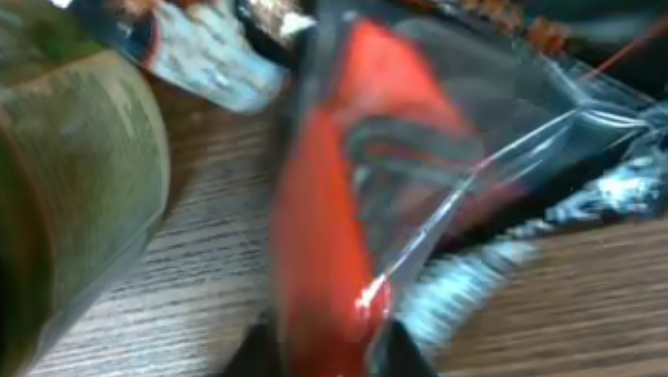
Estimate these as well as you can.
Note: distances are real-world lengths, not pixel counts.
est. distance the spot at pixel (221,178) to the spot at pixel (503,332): 69 millimetres
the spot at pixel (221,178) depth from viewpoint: 132 millimetres
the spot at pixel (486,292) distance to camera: 132 millimetres
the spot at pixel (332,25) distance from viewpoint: 109 millimetres
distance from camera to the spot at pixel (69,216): 91 millimetres
